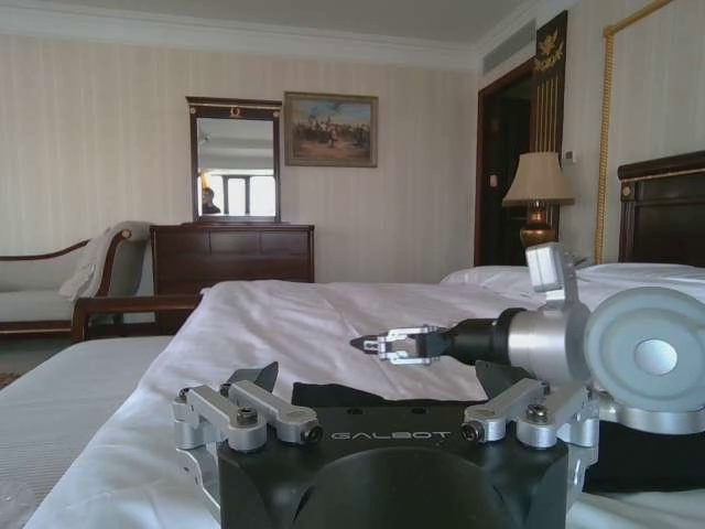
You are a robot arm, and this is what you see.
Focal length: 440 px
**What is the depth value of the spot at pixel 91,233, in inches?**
134.2 in

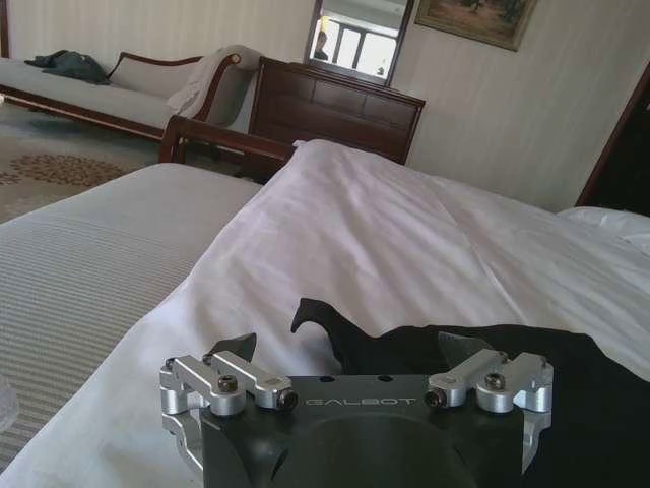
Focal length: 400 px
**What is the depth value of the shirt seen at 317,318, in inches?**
12.0 in

